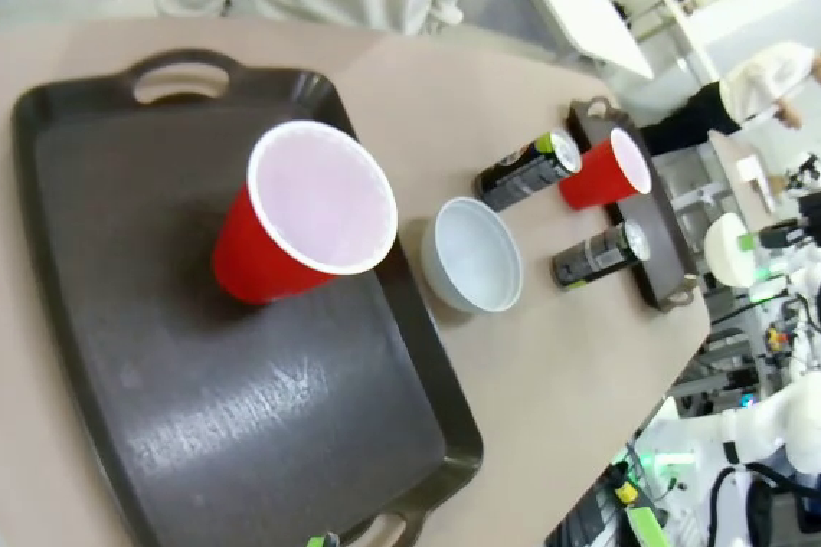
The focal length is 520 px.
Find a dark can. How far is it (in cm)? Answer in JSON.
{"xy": [550, 159], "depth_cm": 51.7}
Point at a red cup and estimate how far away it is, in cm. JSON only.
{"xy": [615, 173], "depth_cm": 65.1}
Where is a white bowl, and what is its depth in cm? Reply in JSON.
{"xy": [471, 259], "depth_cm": 52.1}
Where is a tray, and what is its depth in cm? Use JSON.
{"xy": [254, 429], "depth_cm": 34.7}
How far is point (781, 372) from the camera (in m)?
2.270
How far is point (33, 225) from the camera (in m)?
0.246
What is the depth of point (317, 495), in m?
0.375
